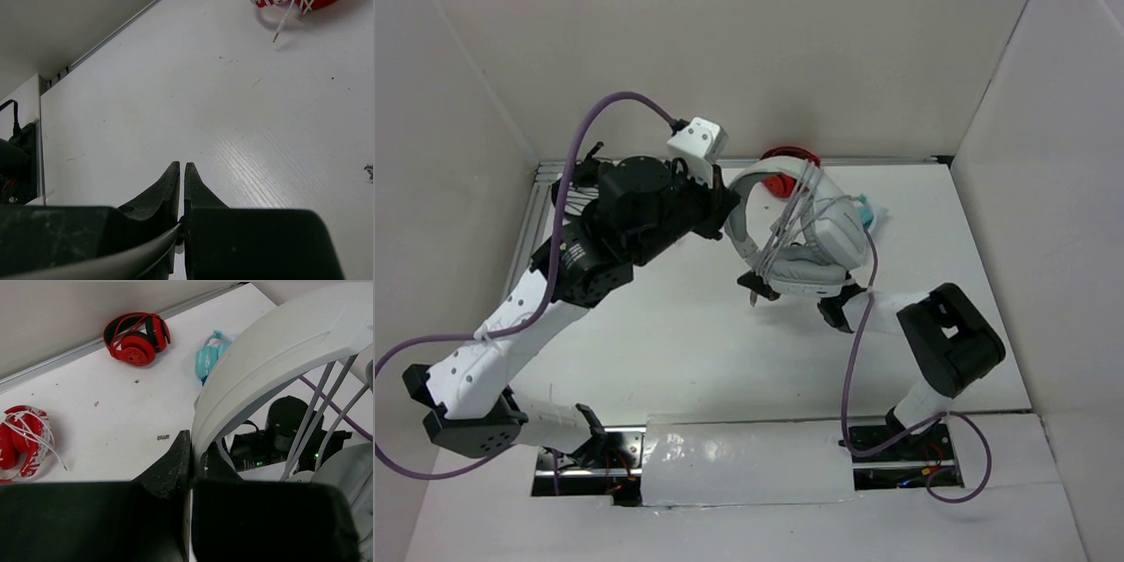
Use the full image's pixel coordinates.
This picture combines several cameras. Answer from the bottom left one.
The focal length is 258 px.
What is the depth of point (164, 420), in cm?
61.5
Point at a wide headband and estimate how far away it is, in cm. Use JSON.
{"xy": [295, 337], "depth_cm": 8.8}
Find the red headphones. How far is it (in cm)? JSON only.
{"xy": [137, 340], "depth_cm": 61.2}
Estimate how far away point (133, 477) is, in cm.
54.7
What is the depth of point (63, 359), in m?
0.667
